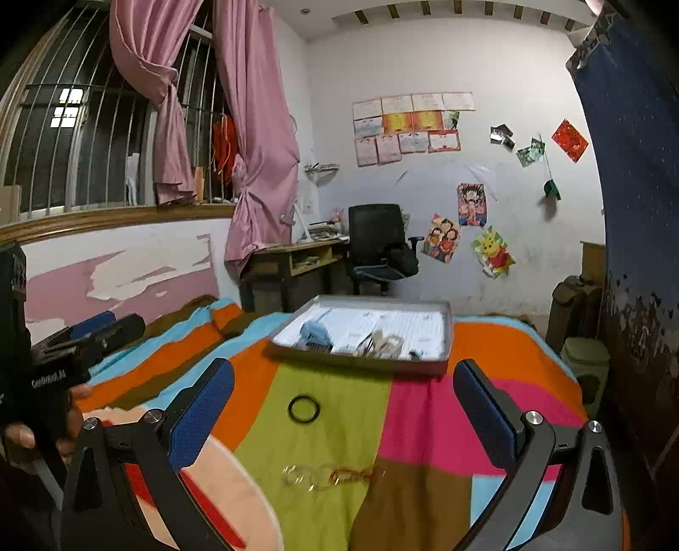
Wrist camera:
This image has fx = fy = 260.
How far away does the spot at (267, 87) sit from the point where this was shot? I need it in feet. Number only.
4.7
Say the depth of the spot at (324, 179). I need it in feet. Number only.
7.8
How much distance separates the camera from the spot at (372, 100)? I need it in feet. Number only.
6.6
